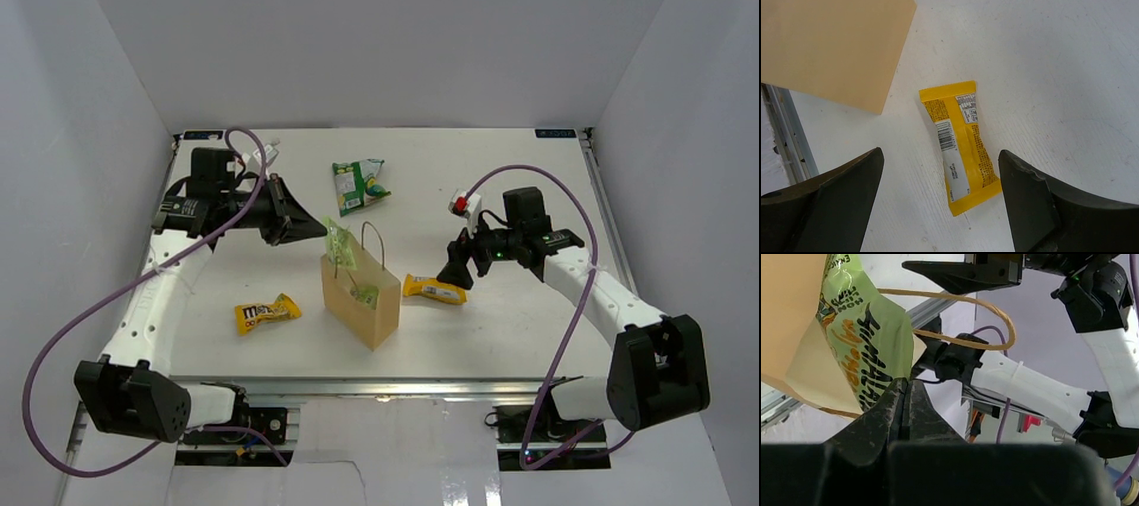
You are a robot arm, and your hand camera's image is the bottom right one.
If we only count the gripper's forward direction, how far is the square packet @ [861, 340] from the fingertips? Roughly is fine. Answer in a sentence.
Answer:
Along where the gripper points, the separation between its tips and the square packet @ [861, 340] is 1 inch.
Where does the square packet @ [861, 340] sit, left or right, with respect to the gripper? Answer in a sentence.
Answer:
To center on the square packet @ [861, 340], the arm must translate left.
